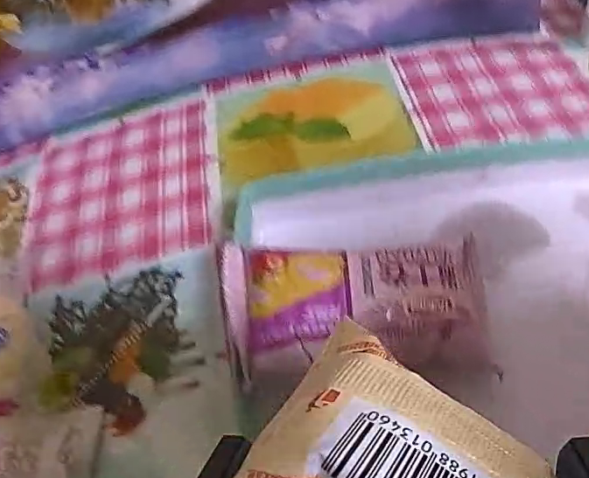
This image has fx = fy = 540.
<question>what depth is the point at (453,177) at
(Unit: m) A rough figure will do. Digits only.</question>
<answer>0.25</answer>
<question>what depth is the point at (91,335) at
(Unit: m) A rough figure will do. Digits only.</question>
<answer>0.25</answer>
<question>what depth is the point at (349,45) at
(Unit: m) A rough figure will do. Digits only.</question>
<answer>0.34</answer>
<question>what depth is the point at (311,266) at
(Unit: m) A rough figure will do. Digits only.</question>
<answer>0.20</answer>
<question>what depth is the point at (553,124) at
(Unit: m) A rough figure will do. Digits only.</question>
<answer>0.28</answer>
<question>what depth is the point at (514,296) at
(Unit: m) A rough figure will do. Digits only.</question>
<answer>0.22</answer>
<question>What distance is the point at (308,300) from the camera at? (Unit: m) A rough figure will do. Digits only.</question>
<answer>0.19</answer>
